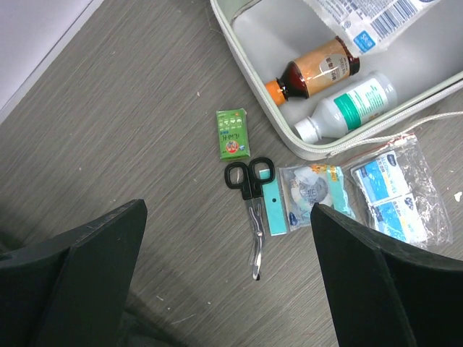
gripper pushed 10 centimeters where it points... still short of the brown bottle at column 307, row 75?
yes
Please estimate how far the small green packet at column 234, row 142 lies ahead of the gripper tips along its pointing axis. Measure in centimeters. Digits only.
16.2
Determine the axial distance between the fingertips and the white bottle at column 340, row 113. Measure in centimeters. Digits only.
14.5
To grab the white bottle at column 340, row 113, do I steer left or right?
right
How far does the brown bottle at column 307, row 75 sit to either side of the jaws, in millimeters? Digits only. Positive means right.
80
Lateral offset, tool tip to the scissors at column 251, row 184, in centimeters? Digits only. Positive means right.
2.6
